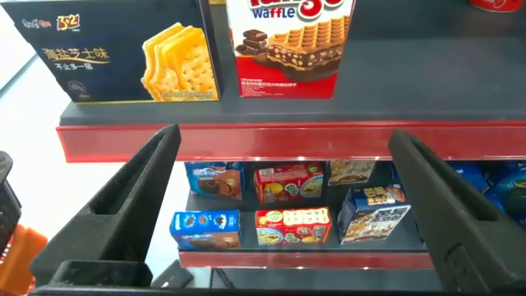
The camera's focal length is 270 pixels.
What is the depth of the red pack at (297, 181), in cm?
54.8
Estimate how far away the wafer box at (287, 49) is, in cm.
21.6
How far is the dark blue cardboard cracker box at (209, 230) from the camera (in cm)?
49.3
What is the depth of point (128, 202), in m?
0.082
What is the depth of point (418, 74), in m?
0.248
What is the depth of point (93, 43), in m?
0.214
